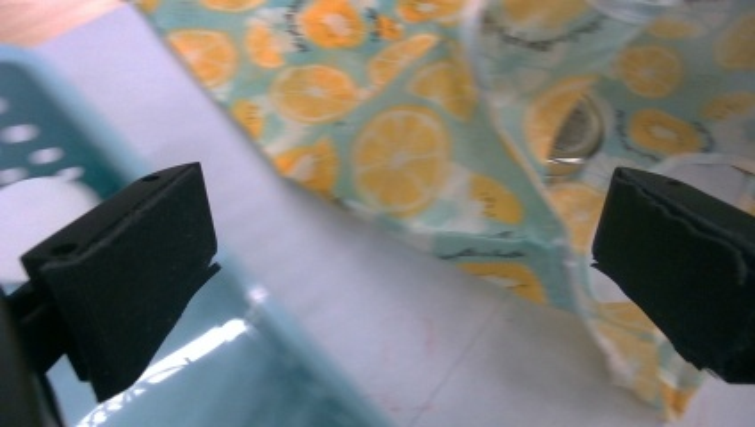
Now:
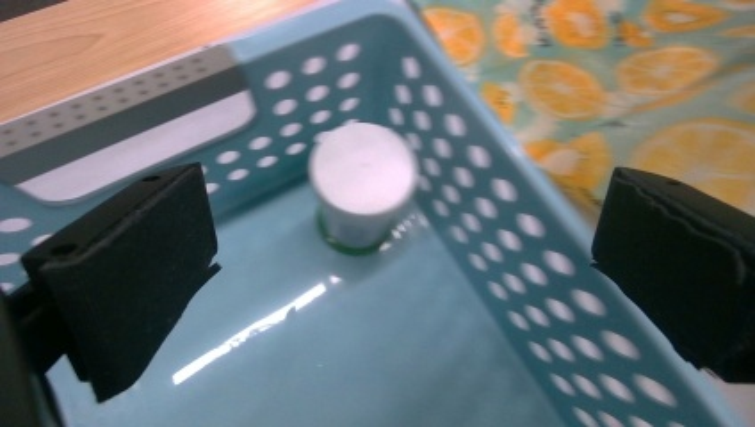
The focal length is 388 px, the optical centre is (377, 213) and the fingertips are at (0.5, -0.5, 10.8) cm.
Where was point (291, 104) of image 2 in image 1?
out of view
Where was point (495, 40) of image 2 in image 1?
[249, 53]
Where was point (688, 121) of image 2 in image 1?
[383, 112]
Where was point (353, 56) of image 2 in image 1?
[5, 109]
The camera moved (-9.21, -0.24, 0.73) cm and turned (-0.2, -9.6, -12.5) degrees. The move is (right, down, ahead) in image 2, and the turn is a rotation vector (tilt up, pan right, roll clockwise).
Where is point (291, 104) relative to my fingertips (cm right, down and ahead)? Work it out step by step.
In image 1: out of view, so can't triangulate
Depth by eye ≈ 15.9 cm
Right of the camera = (x − centre x) × depth ÷ focal length = (291 − 377) × 15.9 ÷ 388 = -3.5 cm
Down from the camera = (y − centre y) × depth ÷ focal length = (104 − 213) × 15.9 ÷ 388 = -4.5 cm
Offset = (right, down, depth) − fingertips = (-3.5, -4.5, 15.9) − (0.5, -0.5, 10.8) = (-4.0, -4.0, 5.1) cm
Between the fingers? no
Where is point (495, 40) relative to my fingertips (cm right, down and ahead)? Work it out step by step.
In image 1: (249, 53)
Lens distortion: small
Without the rotation = (249, 53) rotated by (0.2, 9.6, 12.5) degrees = (353, 40)
Disparity in x = 353 − 495 = -142 px
Pixels from centre = 353 − 377 = -24 px
Depth = (focal length × move right − pixels from centre × move ahead) ÷ disparity = (388 × (-9.21) − (-24) × 0.73) ÷ (-142) = (-3573.48 − (-17.52)) ÷ (-142) = -3555.96 ÷ (-142) = 25.0 cm
Right of the camera ≈ 7.7 cm
Down from the camera ≈ -11.3 cm
Offset = (right, down, depth) − fingertips = (7.7, -11.3, 25.0) − (0.5, -0.5, 10.8) = (7.2, -10.8, 14.2) cm
Between the fingers? no
